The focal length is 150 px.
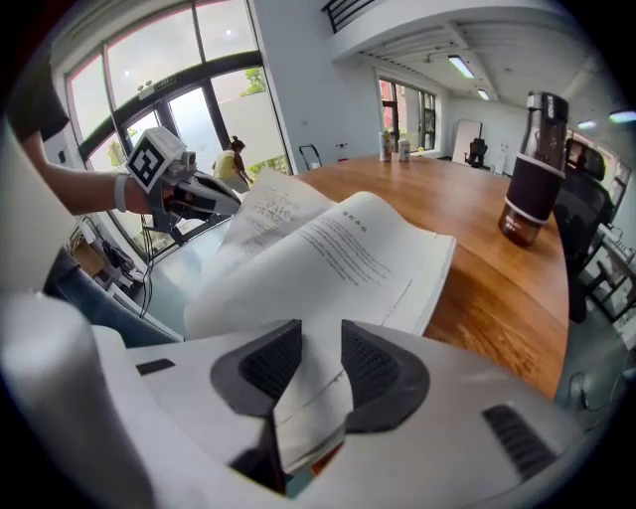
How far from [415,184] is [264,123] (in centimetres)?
294.8

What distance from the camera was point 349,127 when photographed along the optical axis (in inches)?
96.50

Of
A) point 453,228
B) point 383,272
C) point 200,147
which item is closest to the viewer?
point 383,272

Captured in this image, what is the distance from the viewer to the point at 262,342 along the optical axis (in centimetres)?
6.6

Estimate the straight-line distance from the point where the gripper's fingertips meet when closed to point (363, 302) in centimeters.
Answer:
4.8

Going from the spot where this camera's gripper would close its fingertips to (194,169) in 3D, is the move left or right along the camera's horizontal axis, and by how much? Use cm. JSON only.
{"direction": "left", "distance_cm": 21.2}

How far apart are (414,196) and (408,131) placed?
17.123 ft

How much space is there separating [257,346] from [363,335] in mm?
56

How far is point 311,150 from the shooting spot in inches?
90.57

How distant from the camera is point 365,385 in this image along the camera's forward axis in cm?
6.7

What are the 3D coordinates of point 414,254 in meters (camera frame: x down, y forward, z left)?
(0.006, 0.146, -0.101)

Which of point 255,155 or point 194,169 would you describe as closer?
point 194,169

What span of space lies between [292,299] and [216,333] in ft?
0.258

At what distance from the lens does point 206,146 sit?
1832 millimetres

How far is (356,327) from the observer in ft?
0.285

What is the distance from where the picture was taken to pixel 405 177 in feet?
1.442

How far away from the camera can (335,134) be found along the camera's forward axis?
2.426 m

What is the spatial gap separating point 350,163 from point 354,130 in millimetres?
2676

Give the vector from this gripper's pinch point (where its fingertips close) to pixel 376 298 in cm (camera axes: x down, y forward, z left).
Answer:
(-0.8, 1.7, -5.6)

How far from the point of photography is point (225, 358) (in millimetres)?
48

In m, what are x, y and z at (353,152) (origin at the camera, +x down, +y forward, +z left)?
(-1.989, 2.758, -0.671)

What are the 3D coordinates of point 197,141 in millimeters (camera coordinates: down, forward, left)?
(-1758, 1715, 2036)

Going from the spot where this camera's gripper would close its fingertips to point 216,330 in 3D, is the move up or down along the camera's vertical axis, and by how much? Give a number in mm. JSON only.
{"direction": "down", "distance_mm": 22}

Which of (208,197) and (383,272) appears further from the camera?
(208,197)

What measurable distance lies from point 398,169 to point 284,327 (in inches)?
26.28

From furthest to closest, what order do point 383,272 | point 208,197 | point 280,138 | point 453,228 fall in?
point 280,138 > point 453,228 > point 208,197 > point 383,272

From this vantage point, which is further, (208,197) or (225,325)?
(208,197)
